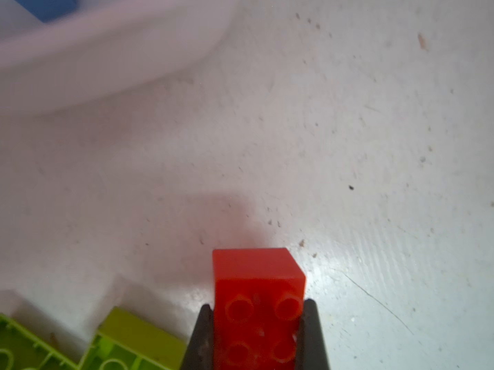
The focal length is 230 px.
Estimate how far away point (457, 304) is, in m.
0.129
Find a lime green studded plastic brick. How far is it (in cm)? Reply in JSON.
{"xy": [131, 360], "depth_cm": 11.1}
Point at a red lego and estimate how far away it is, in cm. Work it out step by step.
Pixel: (260, 279)
Opposite edges: (214, 323), (299, 323)
Size in the image = 299 - 214 = 85 px
True size ≈ 2.9 cm
Depth = focal length × true size / size in the image = 230 × 2.9 / 85 = 7.8 cm
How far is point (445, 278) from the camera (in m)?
0.127
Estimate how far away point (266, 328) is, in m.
0.079
